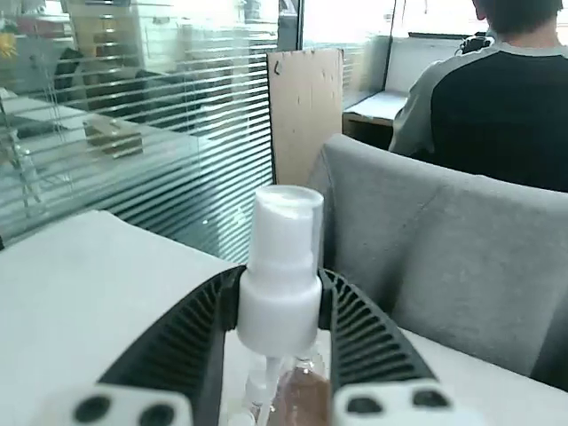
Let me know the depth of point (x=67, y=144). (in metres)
0.771 m
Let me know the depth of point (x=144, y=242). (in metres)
0.688 m
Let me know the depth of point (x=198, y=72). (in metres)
1.008 m
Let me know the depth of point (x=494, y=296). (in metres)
0.472 m
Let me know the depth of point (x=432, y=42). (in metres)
2.106 m
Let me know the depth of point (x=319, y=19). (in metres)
1.427 m
